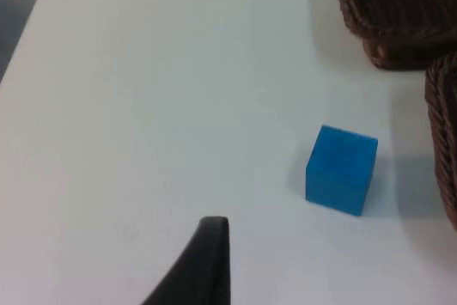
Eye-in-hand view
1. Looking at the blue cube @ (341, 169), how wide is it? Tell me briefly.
Maybe 5.1 centimetres.
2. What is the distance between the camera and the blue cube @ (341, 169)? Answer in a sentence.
Its depth is about 42.1 centimetres.
